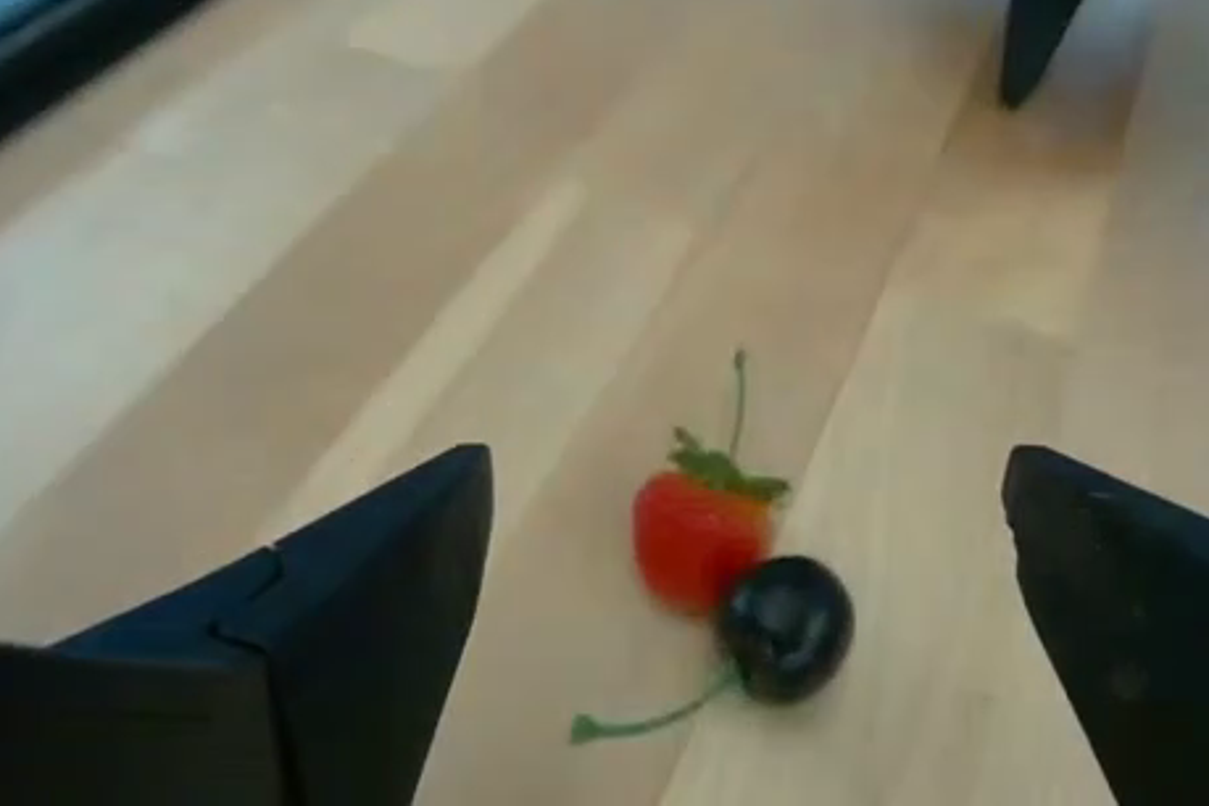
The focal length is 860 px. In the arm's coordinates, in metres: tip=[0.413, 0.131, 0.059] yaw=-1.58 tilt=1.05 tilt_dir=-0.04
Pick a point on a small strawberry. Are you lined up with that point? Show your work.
Small strawberry: at (701, 504)
Where the gripper would land if lowered straight down: (693, 664)
Error right in the image: about 0.002 m
Error up in the image: about 0.026 m
Image right, in the arm's axes = (cos(yaw), sin(yaw)) = (cos(-1.58), sin(-1.58)) = (-0.009, -1.000)
Image up, in the arm's axes = (-sin(yaw), cos(yaw)) = (1.000, -0.009)
Move = error right * image right + error up * image up = 0.002 * (-0.009, -1.000) + 0.026 * (1.000, -0.009) = (0.026, -0.002) m
Goal = tip + move = (0.413, 0.131) + (0.026, -0.002) = (0.439, 0.129) m
Distance to move = sqrt(0.026^2 + (-0.002)^2) = 0.026 m
Lined up (within 0.02 m)? 0.026 >= 0.02, so no
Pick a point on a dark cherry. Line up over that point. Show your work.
Dark cherry: at (788, 617)
Where the gripper would land if lowered straight down: (693, 664)
Error right in the image: about 0.015 m
Error up in the image: about 0.001 m
Image right, in the arm's axes = (cos(yaw), sin(yaw)) = (cos(-1.58), sin(-1.58)) = (-0.009, -1.000)
Image up, in the arm's axes = (-sin(yaw), cos(yaw)) = (1.000, -0.009)
Move = error right * image right + error up * image up = 0.015 * (-0.009, -1.000) + 0.001 * (1.000, -0.009) = (0.001, -0.015) m
Goal = tip + move = (0.413, 0.131) + (0.001, -0.015) = (0.414, 0.116) m
Distance to move = sqrt(0.001^2 + (-0.015)^2) = 0.015 m
Already lined up (within 0.02 m)? 0.015 < 0.02, so yes
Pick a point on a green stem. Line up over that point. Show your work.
Green stem: at (588, 728)
Where the gripper would land if lowered straight down: (693, 664)
Error right in the image: about -0.019 m
Error up in the image: about -0.011 m
Image right, in the arm's axes = (cos(yaw), sin(yaw)) = (cos(-1.58), sin(-1.58)) = (-0.009, -1.000)
Image up, in the arm's axes = (-sin(yaw), cos(yaw)) = (1.000, -0.009)
Move = error right * image right + error up * image up = -0.019 * (-0.009, -1.000) + (-0.011) * (1.000, -0.009) = (-0.011, 0.019) m
Goal = tip + move = (0.413, 0.131) + (-0.011, 0.019) = (0.402, 0.150) m
Distance to move = sqrt((-0.011)^2 + 0.019^2) = 0.022 m
Already lined up (within 0.02 m)? 0.022 >= 0.02, so no
